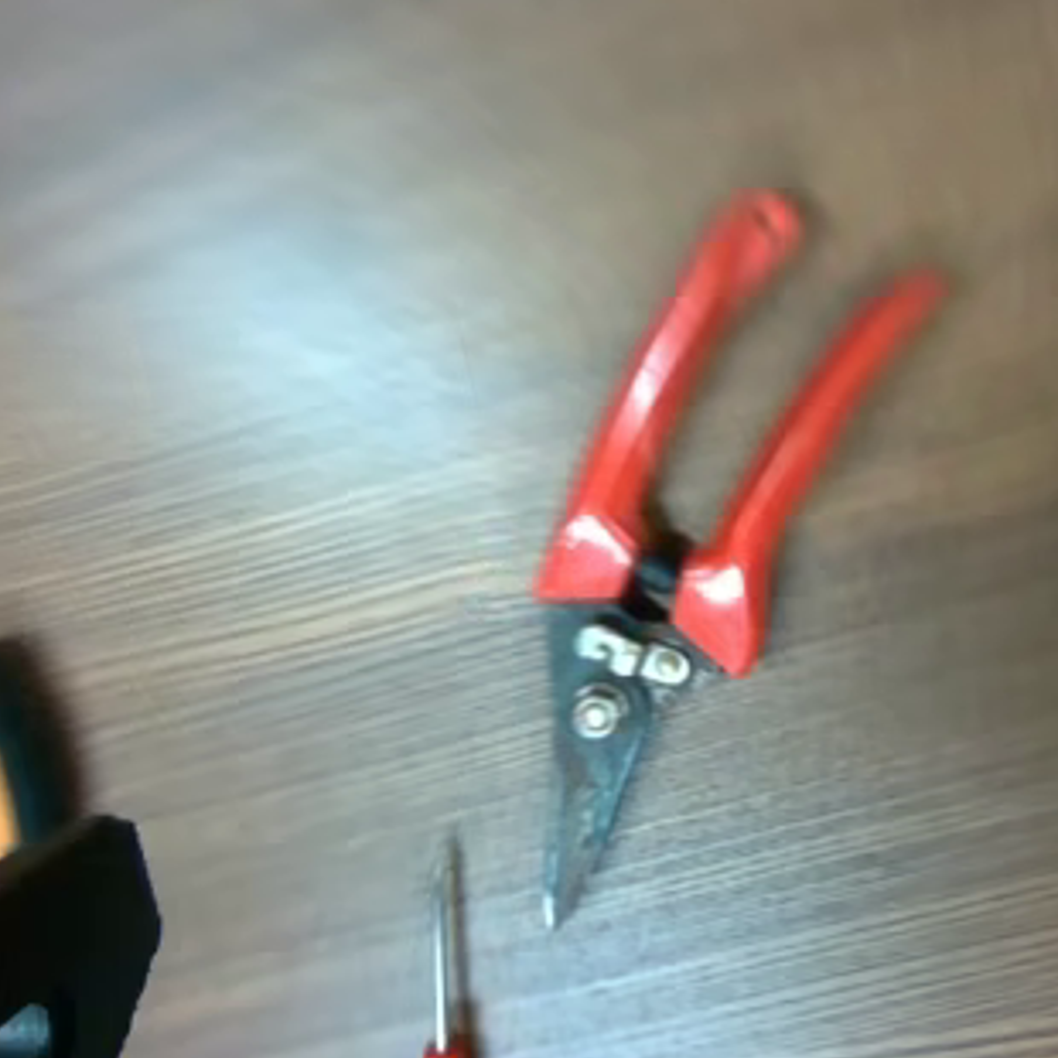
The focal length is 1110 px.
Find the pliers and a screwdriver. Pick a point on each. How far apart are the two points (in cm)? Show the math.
Pliers: at (656, 595), depth ≈ 24.1 cm
Screwdriver: at (445, 957), depth ≈ 27.4 cm
Offset in the image plane ≈ 10.8 cm
Depth offset = 27.4 - 24.1 = 3.3 cm
Distance = √(offset in the image plane² + depth offset²) = √(10.8² + 3.3²) = 11.3 cm
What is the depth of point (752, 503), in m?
0.228
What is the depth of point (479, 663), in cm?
26.1
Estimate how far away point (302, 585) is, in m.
0.265
